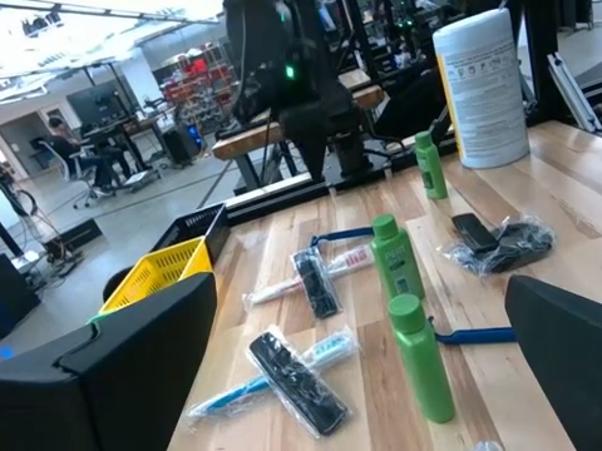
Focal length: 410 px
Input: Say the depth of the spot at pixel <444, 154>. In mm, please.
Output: The depth is 741 millimetres.
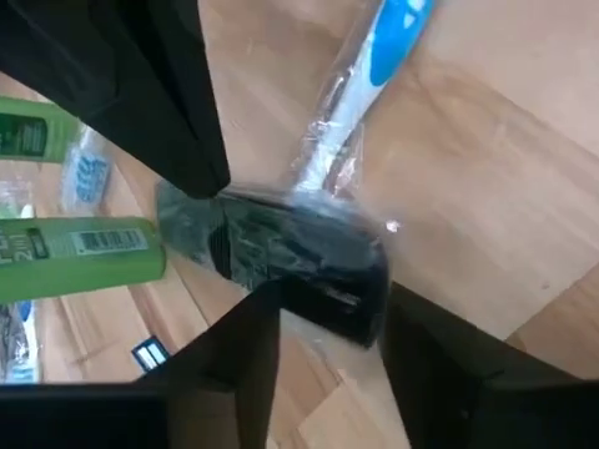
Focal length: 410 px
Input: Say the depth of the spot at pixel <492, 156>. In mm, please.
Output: The depth is 92 millimetres.
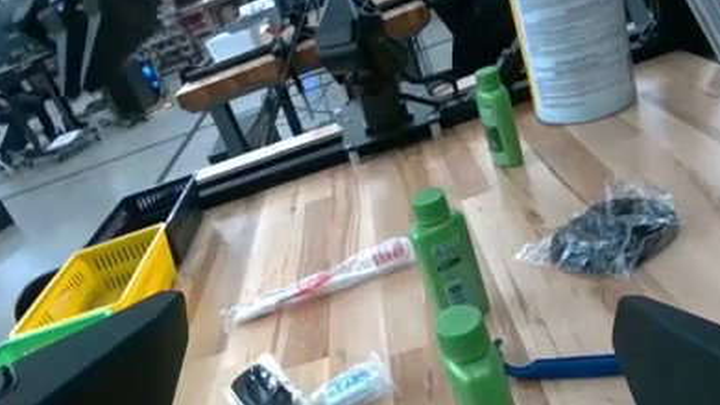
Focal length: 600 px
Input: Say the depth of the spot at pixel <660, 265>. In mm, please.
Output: The depth is 403 millimetres.
